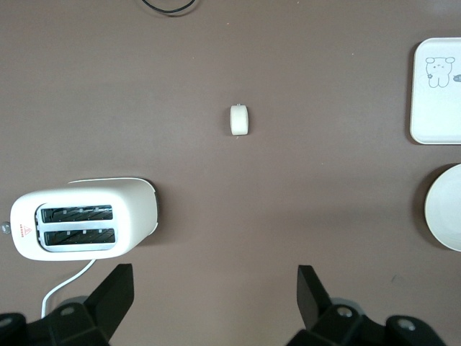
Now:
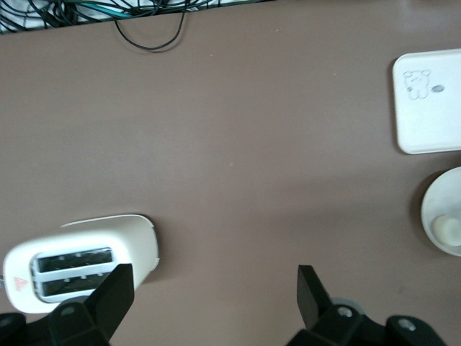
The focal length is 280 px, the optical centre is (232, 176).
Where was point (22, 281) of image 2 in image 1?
[27, 229]
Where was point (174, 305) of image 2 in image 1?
[170, 269]
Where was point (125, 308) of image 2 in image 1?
on the gripper
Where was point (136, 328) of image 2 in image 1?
hidden
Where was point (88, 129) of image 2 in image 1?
[99, 90]
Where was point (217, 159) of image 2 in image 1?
[223, 131]
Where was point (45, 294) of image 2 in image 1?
[47, 243]
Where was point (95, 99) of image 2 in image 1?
[107, 60]
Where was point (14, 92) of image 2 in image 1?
[28, 46]
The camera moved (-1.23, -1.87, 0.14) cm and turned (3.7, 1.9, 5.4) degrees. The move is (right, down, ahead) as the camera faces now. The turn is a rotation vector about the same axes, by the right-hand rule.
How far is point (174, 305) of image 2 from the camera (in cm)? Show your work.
In image 1: (170, 269)
Lens distortion: small
With the camera's turn undone = (170, 269) rotated by (-3.7, -1.9, -5.4) degrees = (169, 296)
Disparity in y = 296 - 305 = -9 px, too small to triangulate
Depth by eye ≈ 62.8 cm
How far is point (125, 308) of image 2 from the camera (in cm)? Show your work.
In image 1: it moves with the camera, so can't triangulate
Depth by eye ≈ 14.2 cm
